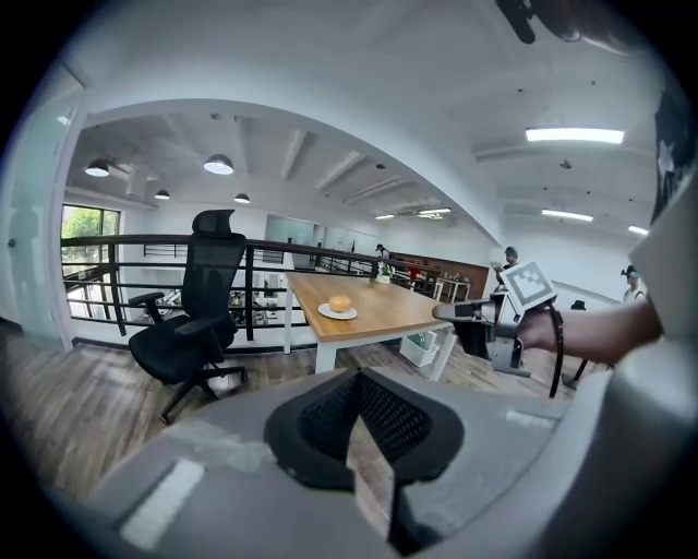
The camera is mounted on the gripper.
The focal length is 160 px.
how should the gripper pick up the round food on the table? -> gently by its sides, without squashing it
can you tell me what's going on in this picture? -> a gripper camera looks out over an office-like loft with a wooden table holding a bun on a white plate, a black office chair by a railing, and someone's arm reaching in from the right with another gripper device.
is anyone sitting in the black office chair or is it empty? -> it's empty
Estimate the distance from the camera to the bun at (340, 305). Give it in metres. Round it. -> 0.6 meters
